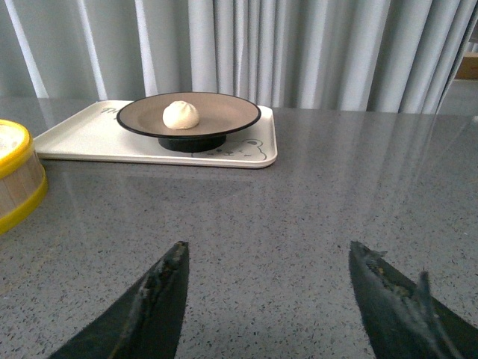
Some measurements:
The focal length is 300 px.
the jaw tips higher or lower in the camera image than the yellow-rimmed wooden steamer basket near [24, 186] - lower
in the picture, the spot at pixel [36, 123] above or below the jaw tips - above
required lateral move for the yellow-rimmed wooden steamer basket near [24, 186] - left
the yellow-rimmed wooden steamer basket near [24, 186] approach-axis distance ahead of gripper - 19.5 centimetres
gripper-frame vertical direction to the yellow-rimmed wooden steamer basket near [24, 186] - down
